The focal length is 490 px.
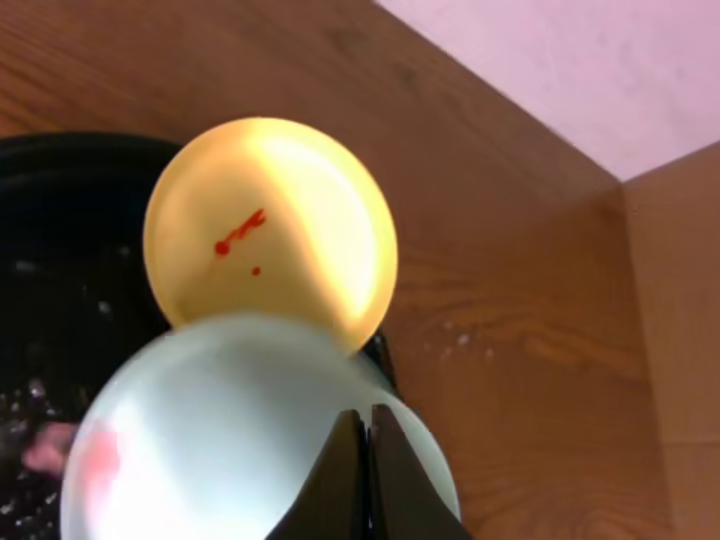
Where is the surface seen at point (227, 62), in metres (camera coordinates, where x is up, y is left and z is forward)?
(0.174, 0.111, 0.404)

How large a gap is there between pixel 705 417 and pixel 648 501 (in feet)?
0.425

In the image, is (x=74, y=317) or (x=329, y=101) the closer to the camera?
(x=74, y=317)

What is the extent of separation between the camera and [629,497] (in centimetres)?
56.0

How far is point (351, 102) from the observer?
0.479 m

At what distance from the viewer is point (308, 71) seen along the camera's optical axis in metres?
0.456

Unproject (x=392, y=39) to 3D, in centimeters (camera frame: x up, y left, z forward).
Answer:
(26.0, -3.6, 54.6)

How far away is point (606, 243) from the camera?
708 mm

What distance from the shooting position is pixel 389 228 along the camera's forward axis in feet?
1.287

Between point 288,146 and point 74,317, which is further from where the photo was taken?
point 288,146

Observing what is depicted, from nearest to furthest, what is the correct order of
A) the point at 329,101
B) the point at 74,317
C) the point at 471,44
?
the point at 74,317 → the point at 329,101 → the point at 471,44

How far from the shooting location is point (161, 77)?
0.364 m

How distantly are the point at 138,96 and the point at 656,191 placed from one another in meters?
0.738

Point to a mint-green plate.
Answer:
[222,435]

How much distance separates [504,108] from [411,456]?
65.4 cm

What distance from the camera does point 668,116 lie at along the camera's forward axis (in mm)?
678

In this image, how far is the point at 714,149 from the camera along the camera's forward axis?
70.1 cm

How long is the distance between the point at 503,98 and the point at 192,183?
48.3 centimetres
